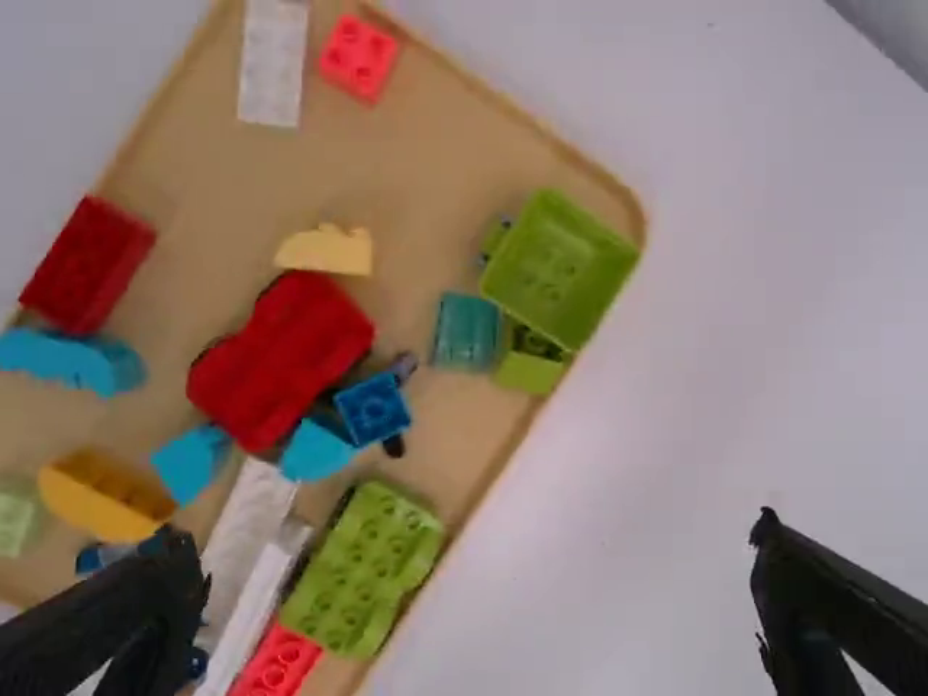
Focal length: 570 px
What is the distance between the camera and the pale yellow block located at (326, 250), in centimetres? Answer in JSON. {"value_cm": 28.6}
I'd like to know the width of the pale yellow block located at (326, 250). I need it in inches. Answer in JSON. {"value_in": 1.0}
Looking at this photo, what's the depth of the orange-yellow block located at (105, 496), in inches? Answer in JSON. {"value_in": 11.2}
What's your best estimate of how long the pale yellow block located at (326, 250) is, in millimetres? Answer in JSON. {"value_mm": 46}
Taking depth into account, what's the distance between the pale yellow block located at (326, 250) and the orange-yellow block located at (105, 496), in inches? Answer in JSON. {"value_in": 6.6}
